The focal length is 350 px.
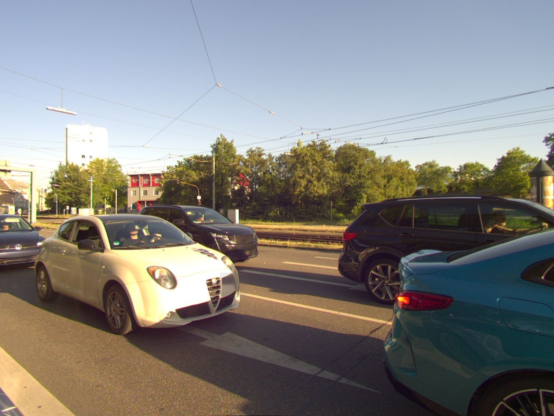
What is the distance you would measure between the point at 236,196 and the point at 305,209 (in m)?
15.5

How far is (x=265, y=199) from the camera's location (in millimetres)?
52378

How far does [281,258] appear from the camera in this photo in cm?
1098

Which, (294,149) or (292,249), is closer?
(292,249)

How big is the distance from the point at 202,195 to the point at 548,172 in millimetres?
50610

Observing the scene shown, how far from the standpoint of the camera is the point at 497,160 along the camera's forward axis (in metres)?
79.3

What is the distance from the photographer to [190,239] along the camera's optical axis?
536 centimetres

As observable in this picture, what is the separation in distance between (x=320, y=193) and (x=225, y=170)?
23.5 m

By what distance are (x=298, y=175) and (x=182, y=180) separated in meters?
25.0

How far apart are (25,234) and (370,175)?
4602 cm

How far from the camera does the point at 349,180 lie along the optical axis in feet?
154

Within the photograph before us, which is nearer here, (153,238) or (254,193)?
(153,238)

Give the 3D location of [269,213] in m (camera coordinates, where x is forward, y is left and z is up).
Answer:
(50.48, 1.13, -0.72)

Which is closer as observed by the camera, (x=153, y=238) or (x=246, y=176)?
(x=153, y=238)

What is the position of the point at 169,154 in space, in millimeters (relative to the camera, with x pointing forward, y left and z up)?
(25730, 8161, 3935)

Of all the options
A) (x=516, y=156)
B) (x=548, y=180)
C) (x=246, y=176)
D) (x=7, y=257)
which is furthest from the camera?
(x=516, y=156)

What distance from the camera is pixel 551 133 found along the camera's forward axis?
62014 millimetres

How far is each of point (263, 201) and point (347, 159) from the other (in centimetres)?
1382

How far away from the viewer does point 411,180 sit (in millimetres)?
61364

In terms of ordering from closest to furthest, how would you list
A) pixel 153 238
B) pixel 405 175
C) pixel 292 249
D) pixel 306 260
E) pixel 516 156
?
1. pixel 153 238
2. pixel 306 260
3. pixel 292 249
4. pixel 405 175
5. pixel 516 156

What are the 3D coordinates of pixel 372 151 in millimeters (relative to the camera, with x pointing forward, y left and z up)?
(49640, -13412, 7744)

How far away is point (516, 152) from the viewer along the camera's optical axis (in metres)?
76.0

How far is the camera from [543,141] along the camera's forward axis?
62.7m
